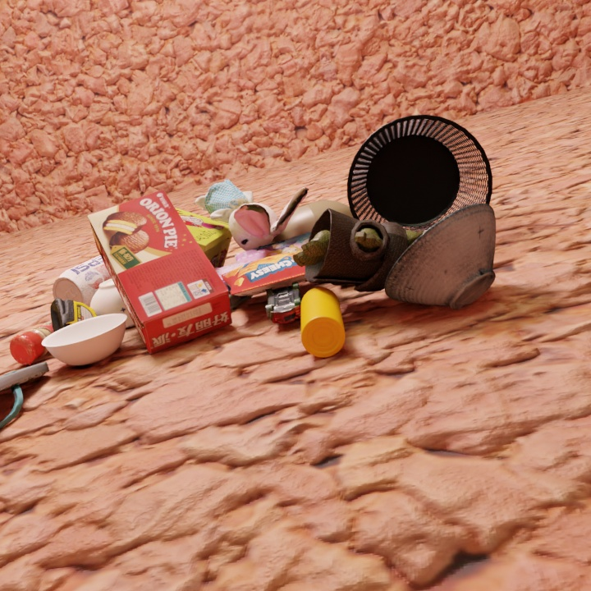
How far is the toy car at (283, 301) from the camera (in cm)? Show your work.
Edges: (283, 286), (283, 324)
True size parallel to the image plane: about 4.4 cm
Size in pixels = 324 - 286 = 38 px
Focal length: about 750 px
Distance = focal length * true size / size in pixels = 750 * 4.4 / 38 = 86.8 cm
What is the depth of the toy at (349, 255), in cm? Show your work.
Edges: (295, 260), (417, 232)
True size parallel to the image plane: about 13.9 cm
Size in pixels = sqrt((417 - 295)^2 + (260 - 232)^2) = 125 px
Distance = focal length * true size / size in pixels = 750 * 13.9 / 125 = 83.4 cm
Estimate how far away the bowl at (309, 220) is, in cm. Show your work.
Edges: (274, 238), (349, 208)
True size parallel to the image plane: about 13.0 cm
Size in pixels = sqrt((349 - 274)^2 + (238 - 208)^2) = 81 px
Distance = focal length * true size / size in pixels = 750 * 13.0 / 81 = 120.4 cm
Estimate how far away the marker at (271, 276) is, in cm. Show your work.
Edges: (230, 275), (304, 271)
True size parallel to the image plane: about 10.2 cm
Size in pixels = sqrt((304 - 230)^2 + (275 - 271)^2) = 74 px
Distance = focal length * true size / size in pixels = 750 * 10.2 / 74 = 103.4 cm
